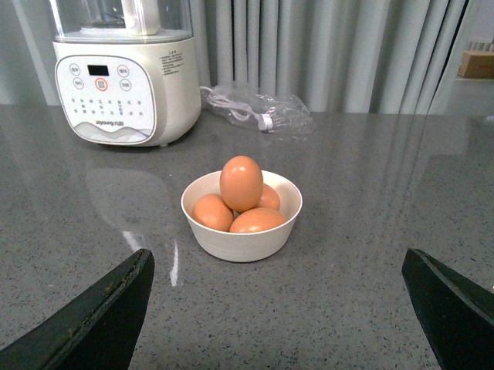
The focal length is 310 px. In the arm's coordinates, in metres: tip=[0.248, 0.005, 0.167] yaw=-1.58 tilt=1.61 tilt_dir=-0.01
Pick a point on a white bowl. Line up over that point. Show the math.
White bowl: pixel (232, 247)
Where the gripper would land: below the image
Error right in the image ≈ -0.024 m
Error up in the image ≈ 0.135 m
Image right, in the arm's axes = (cos(yaw), sin(yaw)) = (cos(-1.58), sin(-1.58)) = (-0.009, -1.000)
Image up, in the arm's axes = (-sin(yaw), cos(yaw)) = (1.000, -0.009)
Move = error right × image right + error up × image up = -0.024 × (-0.009, -1.000) + 0.135 × (1.000, -0.009) = (0.135, 0.023) m
New position = tip + move = (0.248, 0.005) + (0.135, 0.023) = (0.383, 0.028) m
Distance to move = √(0.135² + 0.023²) = 0.137 m
Lined up before moving (within 0.02 m)? 0.137 ≥ 0.02, so no
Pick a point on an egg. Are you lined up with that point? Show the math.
Egg: pixel (241, 177)
Where the gripper would land: below the image
Error right in the image ≈ -0.016 m
Error up in the image ≈ 0.174 m
Image right, in the arm's axes = (cos(yaw), sin(yaw)) = (cos(-1.58), sin(-1.58)) = (-0.009, -1.000)
Image up, in the arm's axes = (-sin(yaw), cos(yaw)) = (1.000, -0.009)
Move = error right × image right + error up × image up = -0.016 × (-0.009, -1.000) + 0.174 × (1.000, -0.009) = (0.174, 0.014) m
New position = tip + move = (0.248, 0.005) + (0.174, 0.014) = (0.422, 0.019) m
Distance to move = √(0.174² + 0.014²) = 0.175 m
Lined up (within 0.02 m)? 0.175 ≥ 0.02, so no
